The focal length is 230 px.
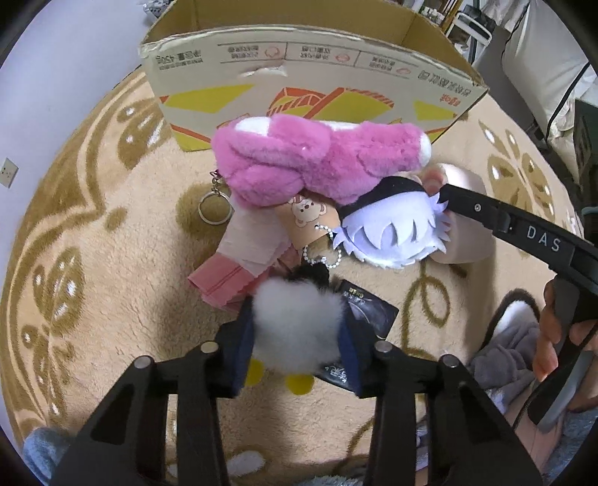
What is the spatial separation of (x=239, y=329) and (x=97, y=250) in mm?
144

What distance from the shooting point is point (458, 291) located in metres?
0.17

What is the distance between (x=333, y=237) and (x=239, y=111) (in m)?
0.11

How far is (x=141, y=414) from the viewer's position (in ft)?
0.13

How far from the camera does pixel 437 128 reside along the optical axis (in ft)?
0.54

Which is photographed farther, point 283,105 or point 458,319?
point 458,319

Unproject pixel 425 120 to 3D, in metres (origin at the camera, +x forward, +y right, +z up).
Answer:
(0.156, 0.113, 0.107)

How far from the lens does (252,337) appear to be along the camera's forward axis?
0.09 metres

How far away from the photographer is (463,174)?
143 millimetres

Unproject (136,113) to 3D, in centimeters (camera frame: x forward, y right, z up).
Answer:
(18.1, -17.8, 14.7)

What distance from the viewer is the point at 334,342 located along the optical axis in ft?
0.33

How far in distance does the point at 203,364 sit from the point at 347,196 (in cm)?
10.1

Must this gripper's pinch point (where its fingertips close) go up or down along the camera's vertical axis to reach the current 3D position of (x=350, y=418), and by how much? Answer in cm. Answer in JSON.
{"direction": "down", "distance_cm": 9.7}

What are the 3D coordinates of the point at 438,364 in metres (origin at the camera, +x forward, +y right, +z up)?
(0.064, 0.052, -0.044)

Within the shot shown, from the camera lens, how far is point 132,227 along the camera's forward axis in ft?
0.47

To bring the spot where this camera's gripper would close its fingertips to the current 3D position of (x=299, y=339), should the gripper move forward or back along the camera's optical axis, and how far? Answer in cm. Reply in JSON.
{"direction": "back", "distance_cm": 3.3}

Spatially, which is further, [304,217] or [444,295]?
[444,295]

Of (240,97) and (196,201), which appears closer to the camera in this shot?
(240,97)

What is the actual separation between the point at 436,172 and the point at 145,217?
0.23m

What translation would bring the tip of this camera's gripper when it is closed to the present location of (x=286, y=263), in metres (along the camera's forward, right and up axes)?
(0.004, -0.005, 0.024)

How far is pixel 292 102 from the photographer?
0.13 metres

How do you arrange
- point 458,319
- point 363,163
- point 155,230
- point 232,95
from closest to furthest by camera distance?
point 363,163
point 232,95
point 155,230
point 458,319

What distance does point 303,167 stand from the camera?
9.9 cm

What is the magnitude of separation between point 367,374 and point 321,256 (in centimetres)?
9.9

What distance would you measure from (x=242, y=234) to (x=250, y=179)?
0.04m

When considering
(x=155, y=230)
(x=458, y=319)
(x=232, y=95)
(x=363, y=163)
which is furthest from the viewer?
(x=458, y=319)

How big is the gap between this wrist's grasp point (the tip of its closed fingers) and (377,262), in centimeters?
5.7
